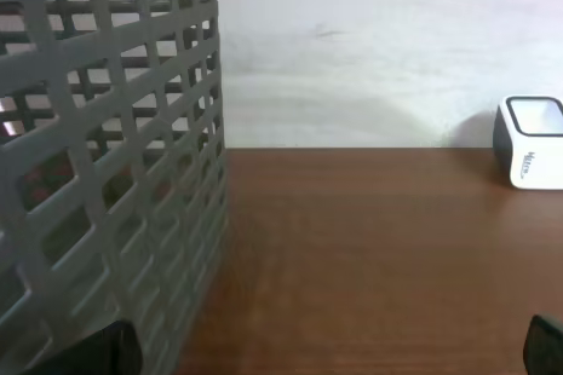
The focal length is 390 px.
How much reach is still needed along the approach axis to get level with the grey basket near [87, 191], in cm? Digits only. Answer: 6.6
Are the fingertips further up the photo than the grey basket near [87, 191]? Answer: no
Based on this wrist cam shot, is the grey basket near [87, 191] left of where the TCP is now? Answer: yes
